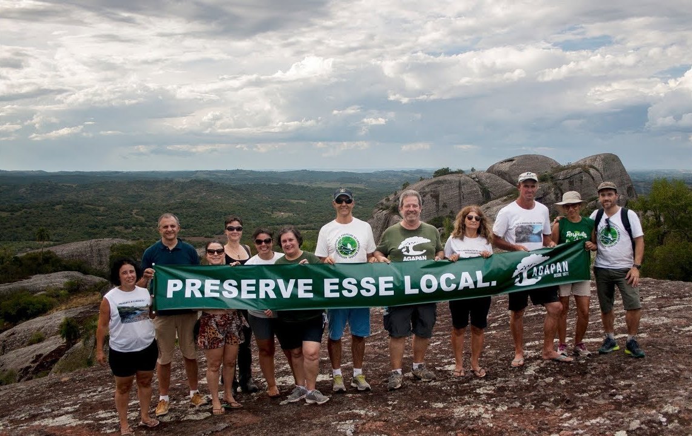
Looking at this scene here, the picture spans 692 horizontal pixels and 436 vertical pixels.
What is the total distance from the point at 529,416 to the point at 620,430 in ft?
3.01

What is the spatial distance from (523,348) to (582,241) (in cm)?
201

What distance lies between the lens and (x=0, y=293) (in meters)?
51.8

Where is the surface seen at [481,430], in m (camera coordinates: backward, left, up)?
(-5.48, -1.45, -2.28)

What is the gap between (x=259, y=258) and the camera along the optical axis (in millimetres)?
7078

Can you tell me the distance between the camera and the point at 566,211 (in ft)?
25.1

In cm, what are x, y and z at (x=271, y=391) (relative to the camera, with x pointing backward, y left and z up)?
(-715, 104, -242)

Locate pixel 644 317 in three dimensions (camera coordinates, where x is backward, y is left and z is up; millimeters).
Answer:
(-9109, -5302, -1771)

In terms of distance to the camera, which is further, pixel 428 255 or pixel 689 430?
pixel 428 255

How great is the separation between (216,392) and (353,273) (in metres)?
2.39

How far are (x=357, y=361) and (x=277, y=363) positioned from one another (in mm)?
2979

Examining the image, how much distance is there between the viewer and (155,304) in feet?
22.4

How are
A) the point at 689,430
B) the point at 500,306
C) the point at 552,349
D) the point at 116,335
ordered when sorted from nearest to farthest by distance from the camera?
the point at 689,430 → the point at 116,335 → the point at 552,349 → the point at 500,306

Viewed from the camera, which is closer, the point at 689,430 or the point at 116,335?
the point at 689,430

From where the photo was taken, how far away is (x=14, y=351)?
22969mm

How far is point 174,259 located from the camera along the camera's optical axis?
7.23 meters

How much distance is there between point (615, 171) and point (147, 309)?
234ft

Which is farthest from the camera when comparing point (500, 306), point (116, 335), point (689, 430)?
point (500, 306)

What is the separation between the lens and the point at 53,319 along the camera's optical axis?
2652 cm

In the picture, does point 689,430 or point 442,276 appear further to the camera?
point 442,276

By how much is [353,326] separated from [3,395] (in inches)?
296

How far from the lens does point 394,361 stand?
7.00m

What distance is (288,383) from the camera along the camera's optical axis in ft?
26.1
